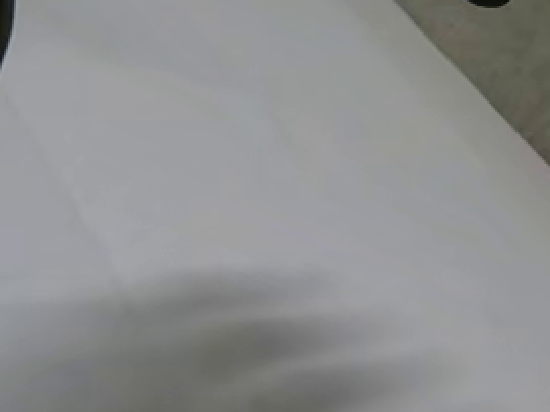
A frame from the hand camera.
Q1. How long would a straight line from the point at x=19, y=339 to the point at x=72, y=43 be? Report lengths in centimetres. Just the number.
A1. 16.1

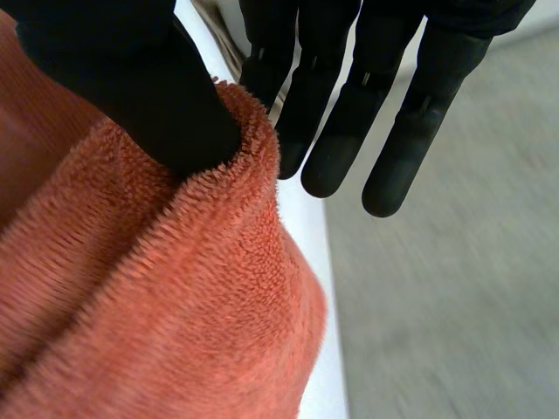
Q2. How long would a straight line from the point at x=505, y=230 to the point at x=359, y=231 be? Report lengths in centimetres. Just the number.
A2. 25.9

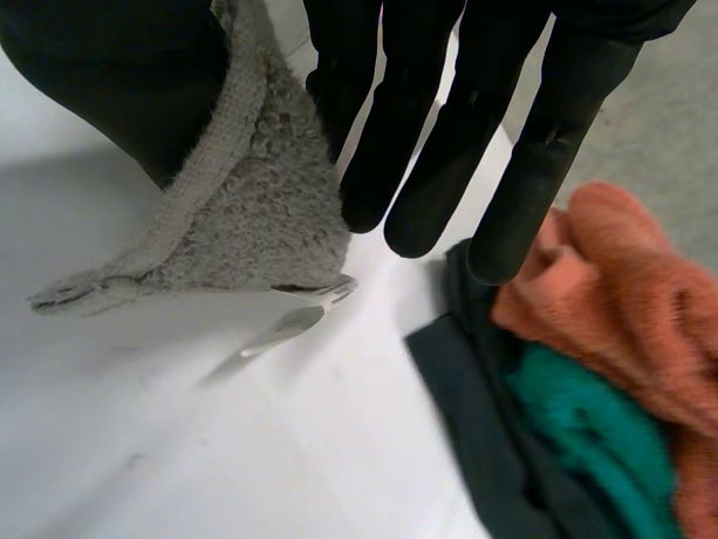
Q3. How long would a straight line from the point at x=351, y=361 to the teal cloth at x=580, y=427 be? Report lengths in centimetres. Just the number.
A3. 11.9

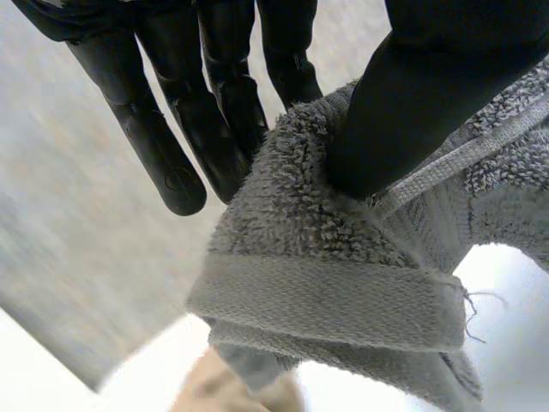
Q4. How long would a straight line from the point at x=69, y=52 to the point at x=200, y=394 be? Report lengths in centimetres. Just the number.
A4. 60.3

